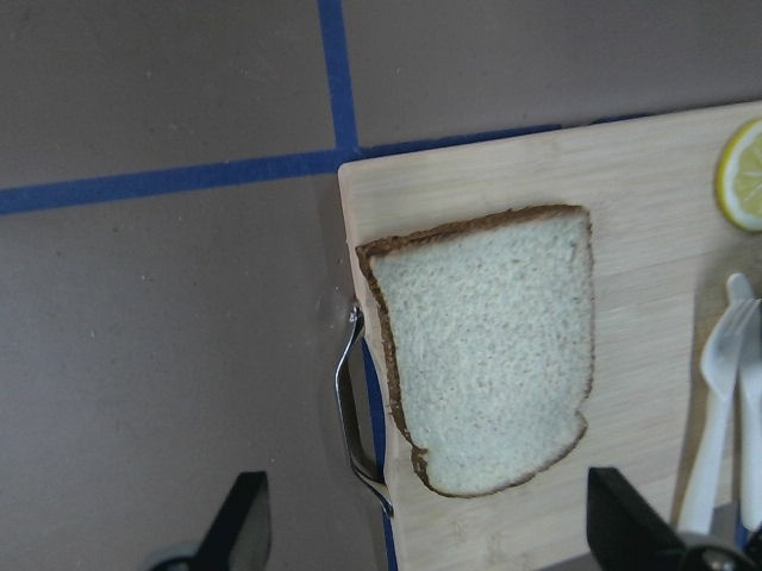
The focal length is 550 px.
up or down in the picture so the gripper points at the bread at (485, 297)
up

how far forward must the claw go to be level with the bread at (485, 297)
Roughly is fine.
10 cm

In which lateral direction, left or right, does the bread at (485, 297) sit relative to the gripper?
right

